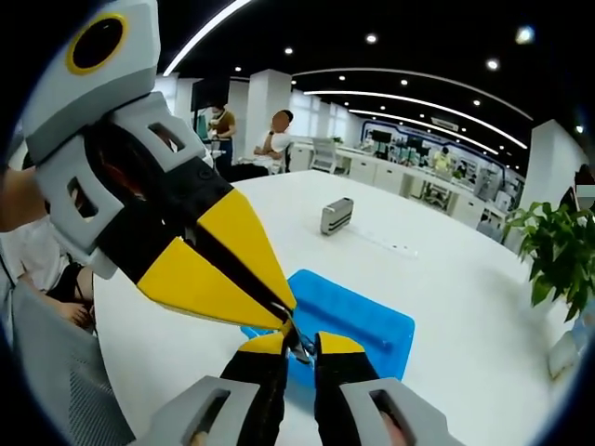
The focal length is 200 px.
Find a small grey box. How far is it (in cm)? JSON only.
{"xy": [337, 213], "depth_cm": 45.5}
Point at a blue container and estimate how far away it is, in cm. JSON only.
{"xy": [331, 308], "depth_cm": 25.7}
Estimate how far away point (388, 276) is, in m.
0.35
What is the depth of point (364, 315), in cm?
23.4
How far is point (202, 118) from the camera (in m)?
1.43
